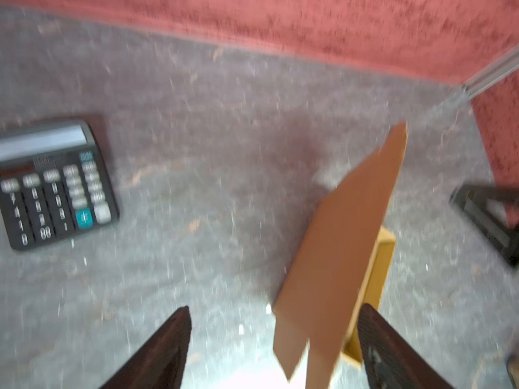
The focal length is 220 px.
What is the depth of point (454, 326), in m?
0.417
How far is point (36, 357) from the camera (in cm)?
26.3
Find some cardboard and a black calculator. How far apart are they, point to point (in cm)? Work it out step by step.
Cardboard: pixel (333, 275), depth ≈ 20.7 cm
Black calculator: pixel (45, 160), depth ≈ 29.5 cm
Gap in the image plane ≈ 38.1 cm
Depth gap = 29.5 − 20.7 = 8.8 cm
Total distance = √(gap in the image plane² + depth gap²) = √(38.1² + 8.8²) = 39.1 cm
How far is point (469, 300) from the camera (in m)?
0.441
